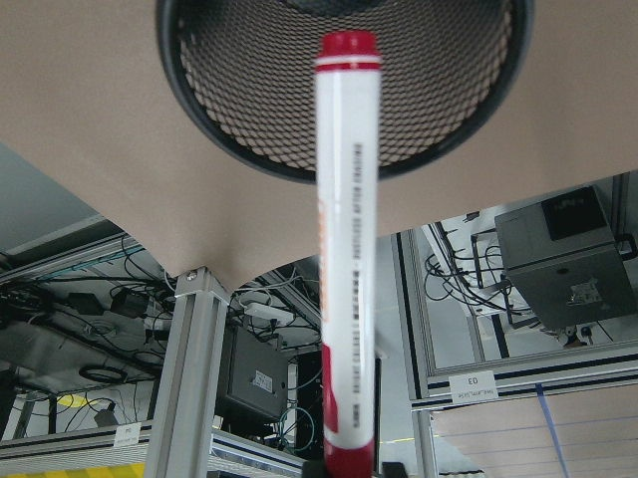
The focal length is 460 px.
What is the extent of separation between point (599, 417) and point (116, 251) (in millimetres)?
1553

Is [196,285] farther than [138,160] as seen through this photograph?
Yes

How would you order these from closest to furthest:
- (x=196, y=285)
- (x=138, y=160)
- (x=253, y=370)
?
(x=138, y=160) < (x=196, y=285) < (x=253, y=370)

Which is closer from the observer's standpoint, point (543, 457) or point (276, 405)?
point (543, 457)

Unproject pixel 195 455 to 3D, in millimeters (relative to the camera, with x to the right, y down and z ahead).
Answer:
(-83, 145, 311)

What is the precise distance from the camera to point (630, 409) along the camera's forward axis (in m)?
0.865

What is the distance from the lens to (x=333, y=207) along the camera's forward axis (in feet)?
0.344

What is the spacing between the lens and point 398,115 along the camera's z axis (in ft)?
0.525

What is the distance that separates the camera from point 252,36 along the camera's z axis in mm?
172

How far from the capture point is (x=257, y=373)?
2.011 metres

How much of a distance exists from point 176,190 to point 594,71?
0.826 ft

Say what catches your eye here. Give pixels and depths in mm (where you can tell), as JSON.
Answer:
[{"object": "red pen", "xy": [347, 250], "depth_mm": 108}, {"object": "black mesh cup", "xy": [239, 110]}]

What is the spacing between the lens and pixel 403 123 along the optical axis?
0.515ft

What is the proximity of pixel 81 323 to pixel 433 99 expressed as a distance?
2.365 metres

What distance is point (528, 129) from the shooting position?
271mm

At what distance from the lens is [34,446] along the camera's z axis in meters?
1.299

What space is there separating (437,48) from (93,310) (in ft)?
7.154

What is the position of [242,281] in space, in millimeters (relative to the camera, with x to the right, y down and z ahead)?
(-64, 34, 388)
